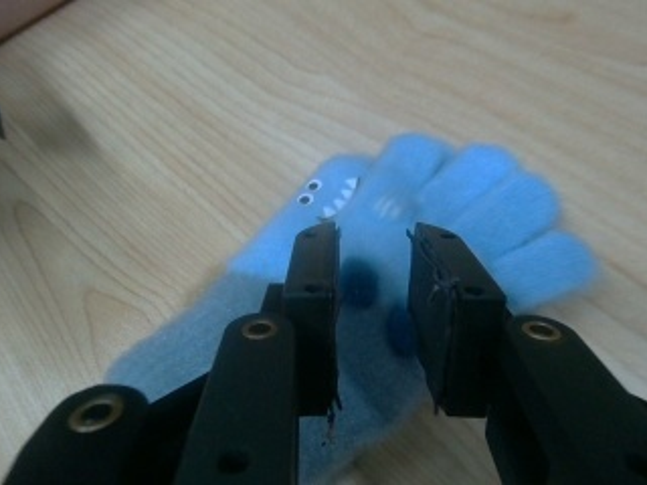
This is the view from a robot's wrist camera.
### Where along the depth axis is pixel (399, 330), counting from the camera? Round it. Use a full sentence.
Pixel (399, 330) lies at roughly 11 centimetres from the camera.

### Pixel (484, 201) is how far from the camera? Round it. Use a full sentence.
Looking through the camera, pixel (484, 201) is about 14 centimetres away.

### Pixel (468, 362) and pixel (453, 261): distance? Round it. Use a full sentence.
Pixel (453, 261) lies at a distance from pixel (468, 362) of about 2 centimetres.

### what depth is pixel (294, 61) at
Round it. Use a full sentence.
Seen from the camera, pixel (294, 61) lies at a depth of 20 centimetres.

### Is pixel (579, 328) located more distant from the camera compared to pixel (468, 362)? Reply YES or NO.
YES

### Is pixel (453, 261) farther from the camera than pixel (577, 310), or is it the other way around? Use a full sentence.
Between pixel (453, 261) and pixel (577, 310), the one lying at greater depth is pixel (577, 310).

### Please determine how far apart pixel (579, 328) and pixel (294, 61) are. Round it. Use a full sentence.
Going straight from pixel (579, 328) to pixel (294, 61) covers 16 centimetres.

